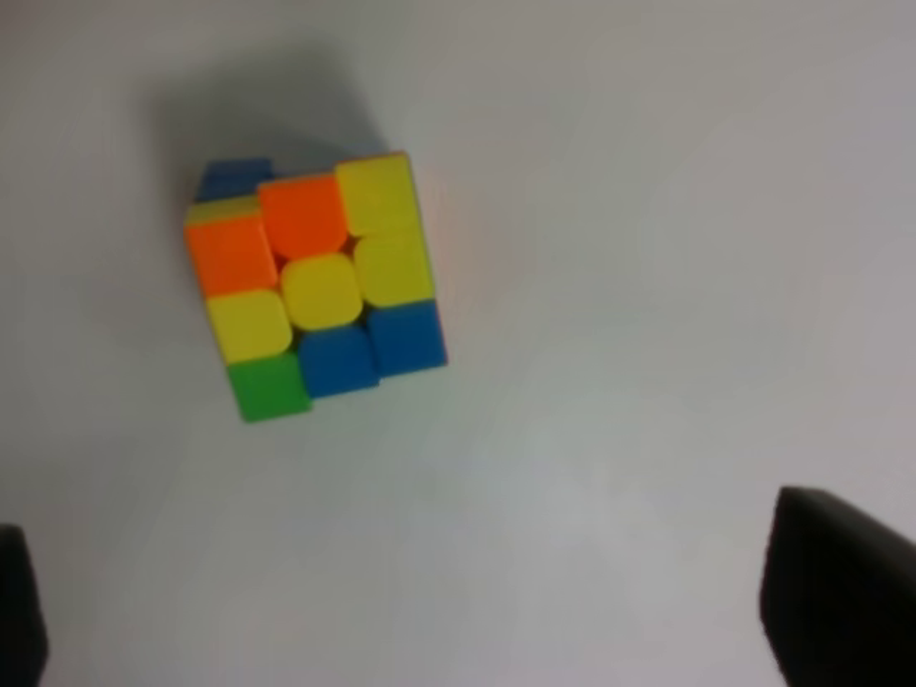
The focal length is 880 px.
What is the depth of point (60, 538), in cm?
27.8
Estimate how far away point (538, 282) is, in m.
0.281
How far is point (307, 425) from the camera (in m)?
0.282
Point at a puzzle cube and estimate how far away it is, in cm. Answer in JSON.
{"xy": [318, 286], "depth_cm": 21.4}
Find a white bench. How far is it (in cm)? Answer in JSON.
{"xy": [644, 286], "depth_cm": 28.7}
